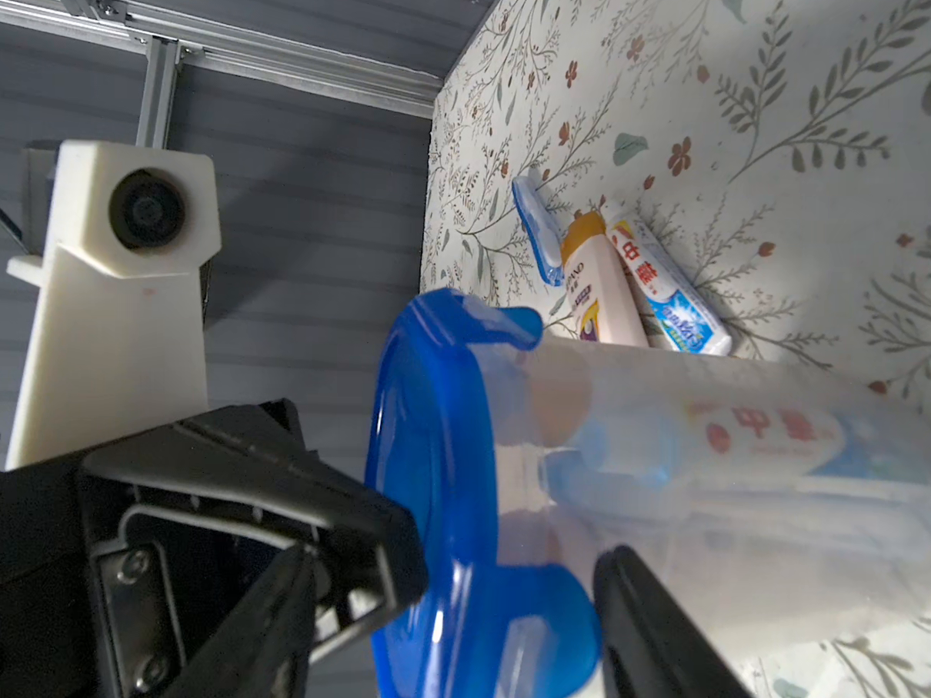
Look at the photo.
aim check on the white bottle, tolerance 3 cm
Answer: No.
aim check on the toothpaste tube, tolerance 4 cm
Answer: No.
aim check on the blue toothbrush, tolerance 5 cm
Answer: No.
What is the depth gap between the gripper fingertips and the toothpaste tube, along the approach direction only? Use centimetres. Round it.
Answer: Roughly 14 cm.
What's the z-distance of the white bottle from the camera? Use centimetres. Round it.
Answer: Roughly 27 cm.
